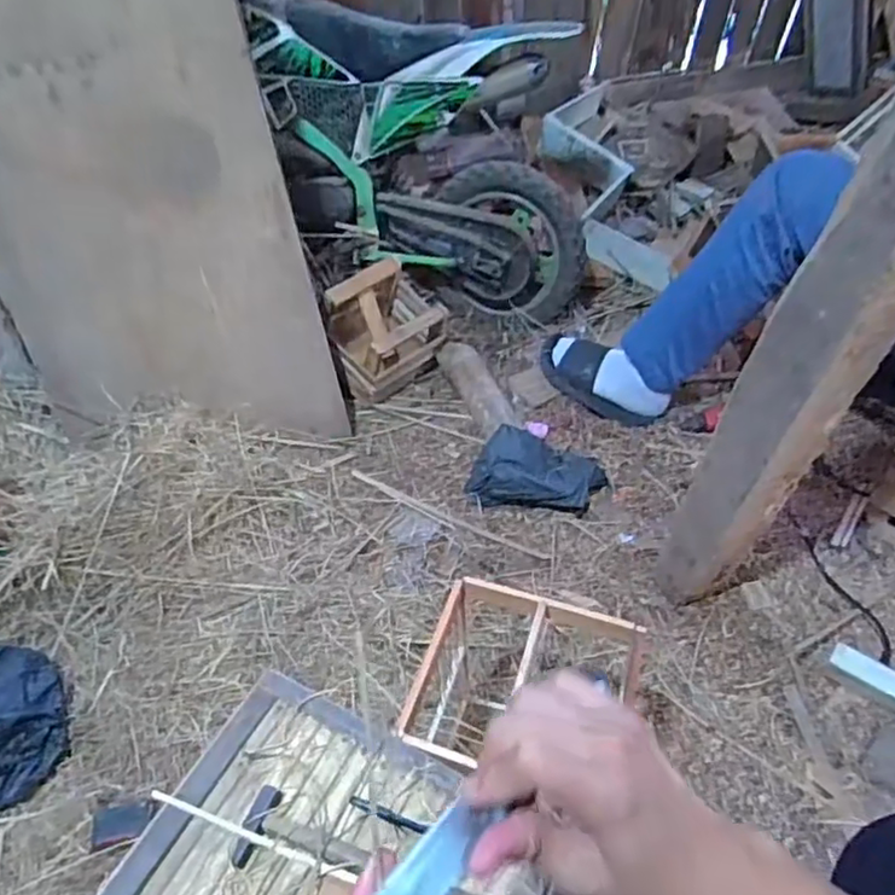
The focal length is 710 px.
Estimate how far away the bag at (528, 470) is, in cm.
131.6
